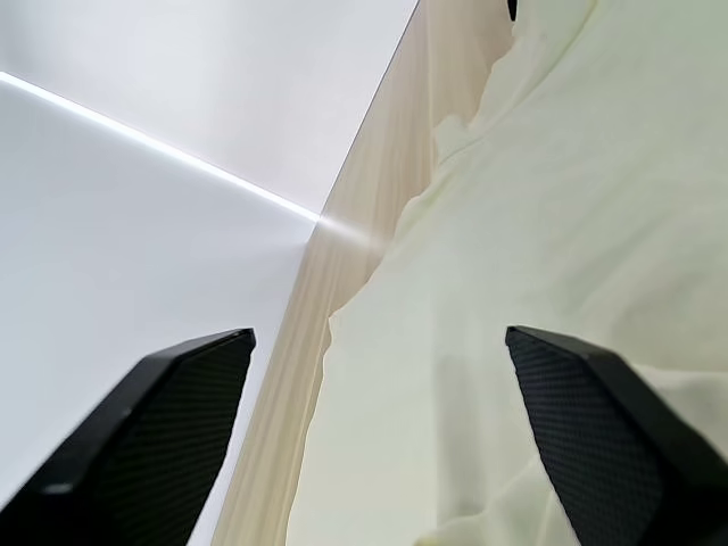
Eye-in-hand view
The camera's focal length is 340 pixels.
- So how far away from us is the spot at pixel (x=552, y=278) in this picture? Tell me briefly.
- The z-distance from the camera to the spot at pixel (x=552, y=278) is 6.0 inches.
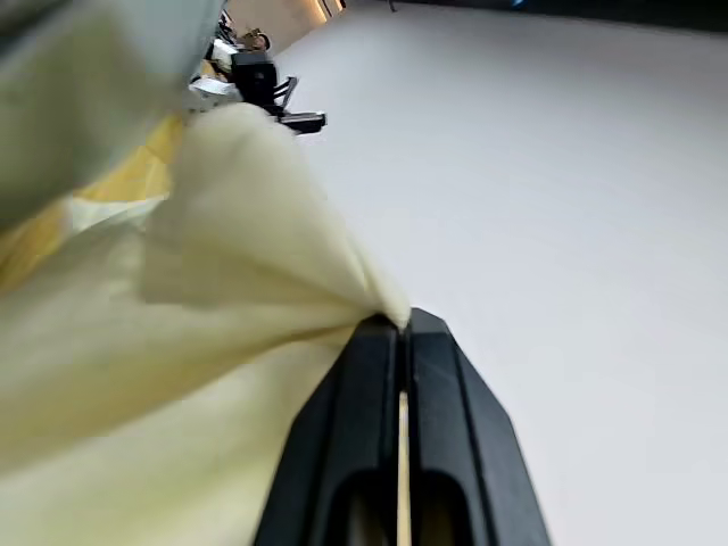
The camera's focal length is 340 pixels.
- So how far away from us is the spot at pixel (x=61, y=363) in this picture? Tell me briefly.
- The z-distance from the camera to the spot at pixel (x=61, y=363) is 5.2 inches.
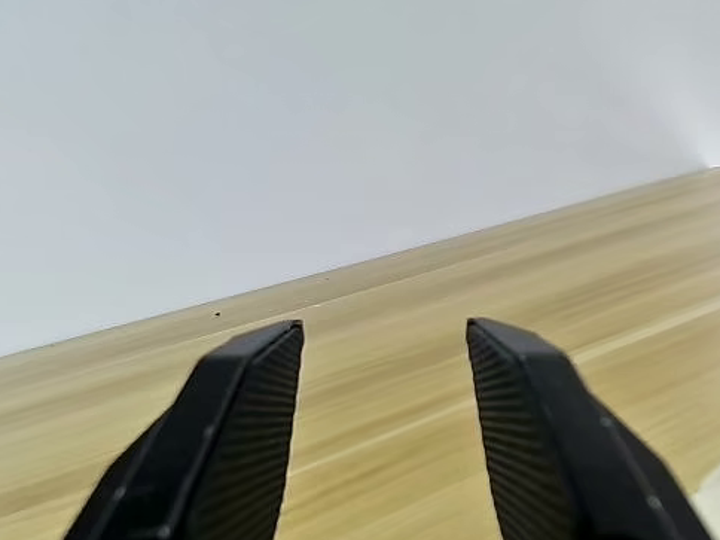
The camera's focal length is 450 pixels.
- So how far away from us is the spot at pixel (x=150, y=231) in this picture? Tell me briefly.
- The z-distance from the camera to the spot at pixel (x=150, y=231) is 21.5 inches.
